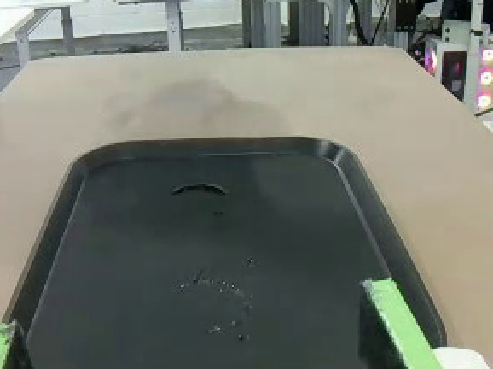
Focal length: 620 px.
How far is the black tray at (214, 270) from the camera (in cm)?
41.6
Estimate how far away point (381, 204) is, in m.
0.462
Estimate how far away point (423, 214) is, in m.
0.475
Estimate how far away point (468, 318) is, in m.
0.354
